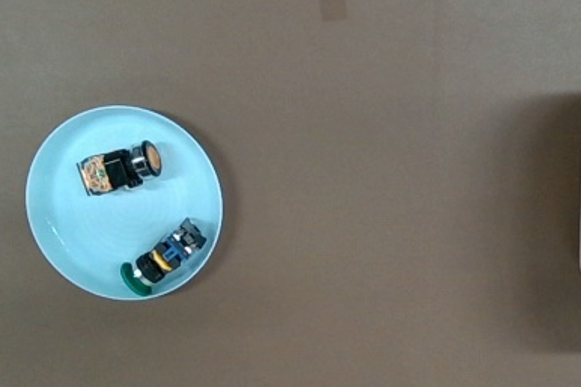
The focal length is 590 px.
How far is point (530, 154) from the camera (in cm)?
54.9
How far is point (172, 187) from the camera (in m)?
0.561
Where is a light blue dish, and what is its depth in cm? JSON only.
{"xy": [86, 234], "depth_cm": 57.0}
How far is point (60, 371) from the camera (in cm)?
59.5
